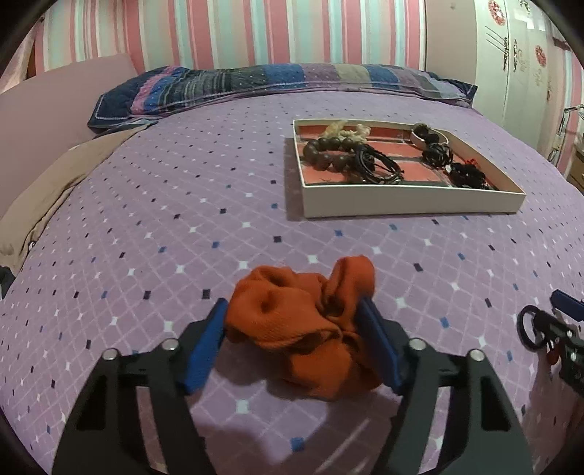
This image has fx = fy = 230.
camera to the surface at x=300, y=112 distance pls Around 526 mm
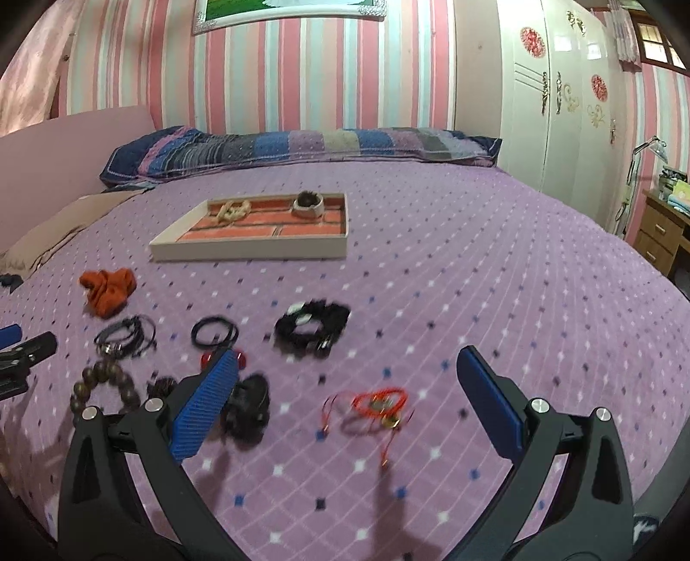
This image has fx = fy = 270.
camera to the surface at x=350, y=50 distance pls Around 1343 mm
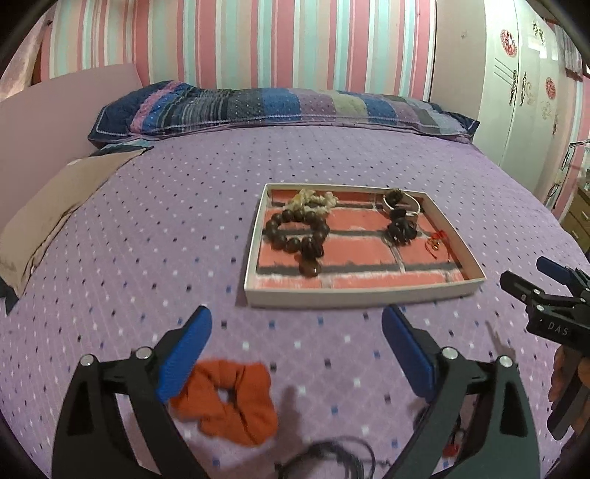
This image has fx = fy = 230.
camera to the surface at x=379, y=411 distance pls Around 160 mm
